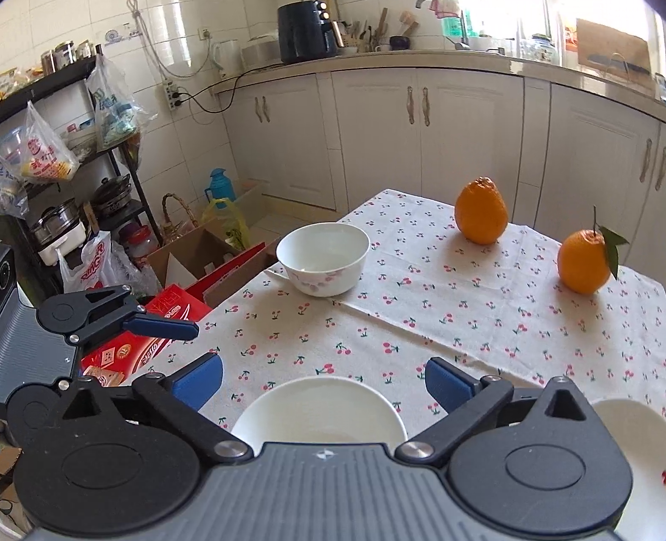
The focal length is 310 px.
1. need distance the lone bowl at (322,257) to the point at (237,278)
That's roughly 45.6 cm.
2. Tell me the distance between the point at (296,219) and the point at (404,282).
My estimate is 144.1 cm.
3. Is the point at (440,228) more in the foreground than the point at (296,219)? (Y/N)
Y
